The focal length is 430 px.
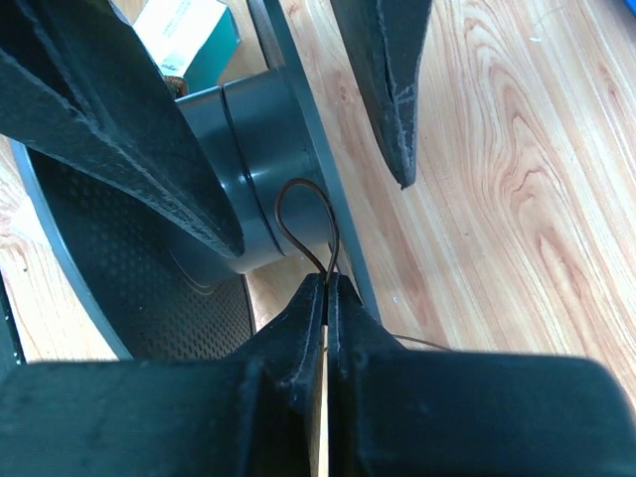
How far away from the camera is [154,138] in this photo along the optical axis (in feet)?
0.314

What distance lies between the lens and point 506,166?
0.286 meters

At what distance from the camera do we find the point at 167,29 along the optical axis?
0.265 meters

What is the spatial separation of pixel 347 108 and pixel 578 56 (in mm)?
165

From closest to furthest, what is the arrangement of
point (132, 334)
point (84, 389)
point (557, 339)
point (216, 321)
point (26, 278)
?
point (84, 389) < point (132, 334) < point (216, 321) < point (557, 339) < point (26, 278)

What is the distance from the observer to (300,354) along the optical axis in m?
0.081

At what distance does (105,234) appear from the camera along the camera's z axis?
124 mm

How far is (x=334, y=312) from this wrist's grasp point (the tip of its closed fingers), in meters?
0.044

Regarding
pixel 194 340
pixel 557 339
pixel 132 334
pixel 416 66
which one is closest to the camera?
pixel 416 66

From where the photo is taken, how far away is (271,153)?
0.157m

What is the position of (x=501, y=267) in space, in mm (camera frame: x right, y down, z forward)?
(122, 19, 280)

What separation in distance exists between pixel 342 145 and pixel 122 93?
216mm

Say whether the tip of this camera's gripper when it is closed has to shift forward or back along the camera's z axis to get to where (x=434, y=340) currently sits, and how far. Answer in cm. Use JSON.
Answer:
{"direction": "forward", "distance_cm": 12.9}

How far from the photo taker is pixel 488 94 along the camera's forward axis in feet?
0.956

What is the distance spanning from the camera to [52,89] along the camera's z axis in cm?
6.8

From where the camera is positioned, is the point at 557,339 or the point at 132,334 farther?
the point at 557,339

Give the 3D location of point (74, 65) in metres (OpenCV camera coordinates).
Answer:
(-0.042, -0.030, 0.074)

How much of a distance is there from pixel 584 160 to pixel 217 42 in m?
0.257

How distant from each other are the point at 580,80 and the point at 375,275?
0.196 meters

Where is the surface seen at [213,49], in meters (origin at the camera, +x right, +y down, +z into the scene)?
(-0.068, -0.122, 0.275)

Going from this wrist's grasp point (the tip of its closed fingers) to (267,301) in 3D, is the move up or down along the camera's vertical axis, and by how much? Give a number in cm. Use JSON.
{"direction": "down", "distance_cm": 2.5}

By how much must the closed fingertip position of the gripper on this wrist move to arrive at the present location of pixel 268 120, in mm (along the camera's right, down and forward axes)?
(-14, -60, 7)

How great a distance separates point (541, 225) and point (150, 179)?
0.869 ft

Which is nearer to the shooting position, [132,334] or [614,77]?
[132,334]

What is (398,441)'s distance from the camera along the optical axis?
0.100 ft

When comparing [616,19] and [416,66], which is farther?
[616,19]

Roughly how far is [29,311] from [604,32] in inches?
17.50
